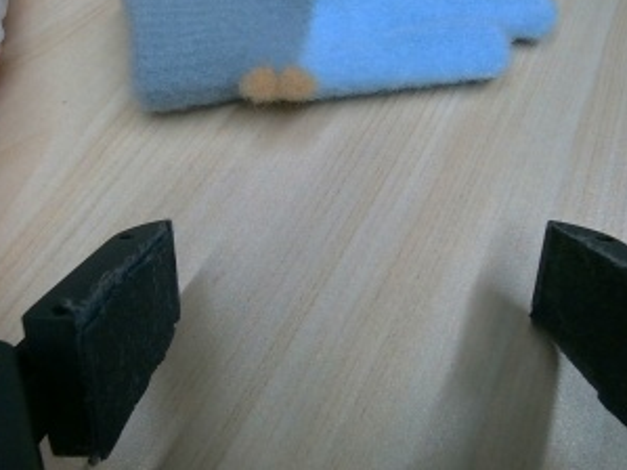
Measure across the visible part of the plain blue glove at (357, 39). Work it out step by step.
Physical size ≈ 12.5 cm
Opposite edges: (128, 39), (542, 39)
Size in the image = 542 - 128 = 414 px
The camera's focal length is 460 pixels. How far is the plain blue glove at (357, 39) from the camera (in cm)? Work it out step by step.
Depth = focal length · physical size / size in the image = 460 · 12.5 / 414 = 13.9 cm
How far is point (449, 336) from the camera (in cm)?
10.1
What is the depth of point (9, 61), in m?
0.14
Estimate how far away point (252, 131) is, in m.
0.13
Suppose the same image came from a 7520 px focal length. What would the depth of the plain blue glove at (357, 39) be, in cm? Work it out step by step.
Depth = focal length · physical size / size in the image = 7520 · 12.5 / 414 = 227.1 cm
